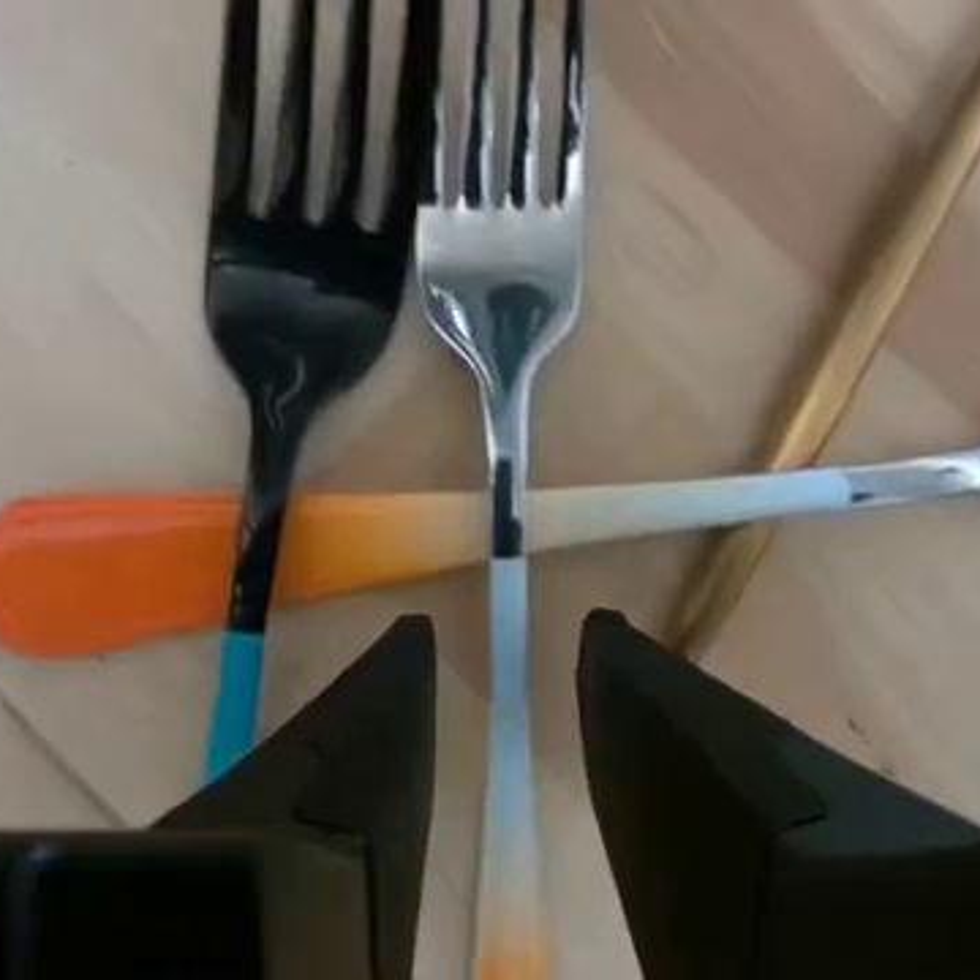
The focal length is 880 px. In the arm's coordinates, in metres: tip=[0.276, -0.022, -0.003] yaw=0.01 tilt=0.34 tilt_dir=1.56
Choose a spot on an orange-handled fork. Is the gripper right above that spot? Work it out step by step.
Orange-handled fork: at (660, 518)
Spot straight below the gripper: (511, 634)
Error right in the image ≈ 0.019 m
Error up in the image ≈ 0.016 m
Image right, in the arm's axes = (cos(yaw), sin(yaw)) = (cos(0.01), sin(0.01)) = (1.000, 0.010)
Image up, in the arm's axes = (-sin(yaw), cos(yaw)) = (-0.010, 1.000)
Move = error right × image right + error up × image up = 0.019 × (1.000, 0.010) + 0.016 × (-0.010, 1.000) = (0.019, 0.016) m
New position = tip + move = (0.276, -0.022) + (0.019, 0.016) = (0.295, -0.006) m
Distance to move = √(0.019² + 0.016²) = 0.025 m
Lined up (within 0.02 m)? 0.025 ≥ 0.02, so no
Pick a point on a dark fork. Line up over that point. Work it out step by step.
Dark fork: at (295, 273)
Spot straight below the gripper: (511, 634)
Error right in the image ≈ -0.029 m
Error up in the image ≈ 0.047 m
Image right, in the arm's axes = (cos(yaw), sin(yaw)) = (cos(0.01), sin(0.01)) = (1.000, 0.010)
Image up, in the arm's axes = (-sin(yaw), cos(yaw)) = (-0.010, 1.000)
Move = error right × image right + error up × image up = -0.029 × (1.000, 0.010) + 0.047 × (-0.010, 1.000) = (-0.029, 0.047) m
New position = tip + move = (0.276, -0.022) + (-0.029, 0.047) = (0.247, 0.025) m
Distance to move = √((-0.029)² + 0.047²) = 0.055 m
Already lined up (within 0.02 m)? 0.055 ≥ 0.02, so no
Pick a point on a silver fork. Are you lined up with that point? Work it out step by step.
Silver fork: at (502, 300)
Spot straight below the gripper: (511, 634)
Error right in the image ≈ -0.002 m
Error up in the image ≈ 0.044 m
Image right, in the arm's axes = (cos(yaw), sin(yaw)) = (cos(0.01), sin(0.01)) = (1.000, 0.010)
Image up, in the arm's axes = (-sin(yaw), cos(yaw)) = (-0.010, 1.000)
Move = error right × image right + error up × image up = -0.002 × (1.000, 0.010) + 0.044 × (-0.010, 1.000) = (-0.002, 0.044) m
New position = tip + move = (0.276, -0.022) + (-0.002, 0.044) = (0.274, 0.022) m
Distance to move = √((-0.002)² + 0.044²) = 0.044 m
Lined up (within 0.02 m)? 0.044 ≥ 0.02, so no
